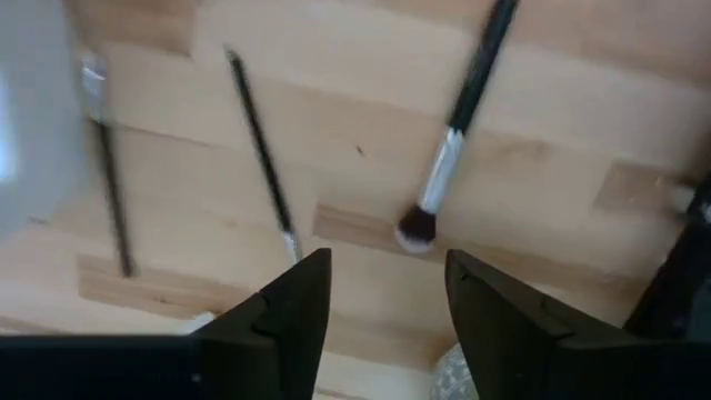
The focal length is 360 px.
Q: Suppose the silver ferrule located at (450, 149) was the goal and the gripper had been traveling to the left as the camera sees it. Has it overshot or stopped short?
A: overshot
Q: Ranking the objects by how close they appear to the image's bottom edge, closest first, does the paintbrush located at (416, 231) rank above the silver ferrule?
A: yes
